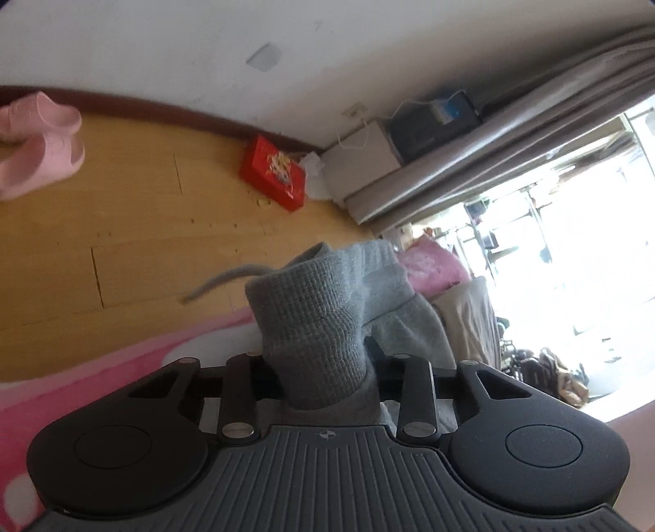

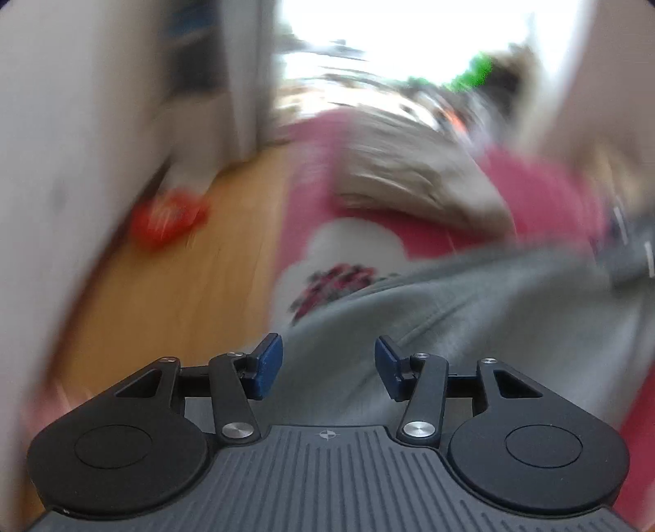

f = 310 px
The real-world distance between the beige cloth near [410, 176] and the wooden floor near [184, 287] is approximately 75.2 centimeters.
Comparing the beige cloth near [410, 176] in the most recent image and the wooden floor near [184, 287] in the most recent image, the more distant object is the wooden floor.
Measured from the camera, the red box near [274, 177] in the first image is 96.9 centimeters away.
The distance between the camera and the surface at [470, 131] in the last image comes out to 177.3 centimeters.
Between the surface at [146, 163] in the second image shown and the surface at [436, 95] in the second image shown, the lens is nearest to the surface at [146, 163] in the second image shown.
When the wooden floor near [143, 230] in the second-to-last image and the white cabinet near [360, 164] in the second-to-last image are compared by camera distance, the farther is the white cabinet.
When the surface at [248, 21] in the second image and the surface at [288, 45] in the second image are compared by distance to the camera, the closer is the surface at [248, 21] in the second image.
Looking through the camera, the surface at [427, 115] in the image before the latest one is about 119.0 centimeters away.
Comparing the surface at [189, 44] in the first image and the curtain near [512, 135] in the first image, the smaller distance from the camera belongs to the surface at [189, 44] in the first image.
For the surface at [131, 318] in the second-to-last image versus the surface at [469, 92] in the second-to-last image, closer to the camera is the surface at [131, 318] in the second-to-last image.
